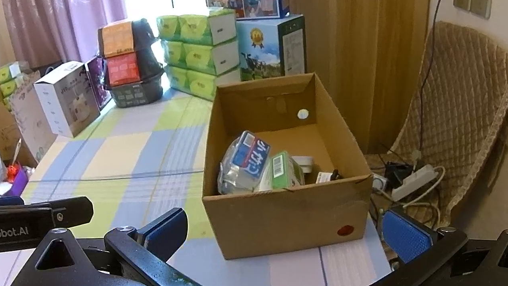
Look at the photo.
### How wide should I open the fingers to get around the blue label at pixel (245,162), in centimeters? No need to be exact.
about 5 centimeters

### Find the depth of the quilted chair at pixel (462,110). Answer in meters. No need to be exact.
about 0.75 meters

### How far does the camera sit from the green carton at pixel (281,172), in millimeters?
about 446 millimeters

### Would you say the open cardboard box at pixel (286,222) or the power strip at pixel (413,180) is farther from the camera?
the power strip

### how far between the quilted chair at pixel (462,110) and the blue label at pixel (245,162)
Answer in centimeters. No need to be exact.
about 65 centimeters

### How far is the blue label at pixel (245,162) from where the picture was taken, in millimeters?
about 463 millimeters

